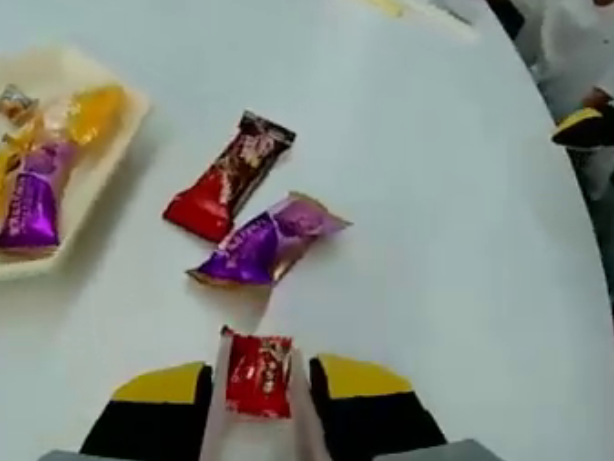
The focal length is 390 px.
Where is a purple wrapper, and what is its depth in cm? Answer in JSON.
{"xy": [274, 239], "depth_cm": 18.2}
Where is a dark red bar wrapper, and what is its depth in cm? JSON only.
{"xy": [206, 208], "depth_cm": 20.1}
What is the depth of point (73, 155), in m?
0.206
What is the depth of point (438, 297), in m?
0.191
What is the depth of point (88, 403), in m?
0.133
